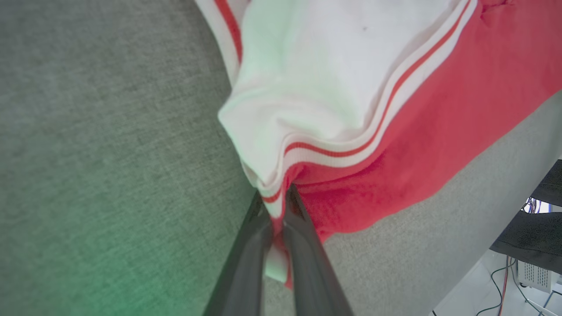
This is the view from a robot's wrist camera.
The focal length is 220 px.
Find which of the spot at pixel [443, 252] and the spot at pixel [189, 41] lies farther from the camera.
spot at pixel [443, 252]
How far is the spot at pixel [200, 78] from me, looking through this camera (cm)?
8.2
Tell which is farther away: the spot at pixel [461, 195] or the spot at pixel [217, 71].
spot at pixel [461, 195]
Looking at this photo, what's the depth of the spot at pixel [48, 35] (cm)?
6.6
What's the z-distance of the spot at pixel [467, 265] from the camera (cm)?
18.4
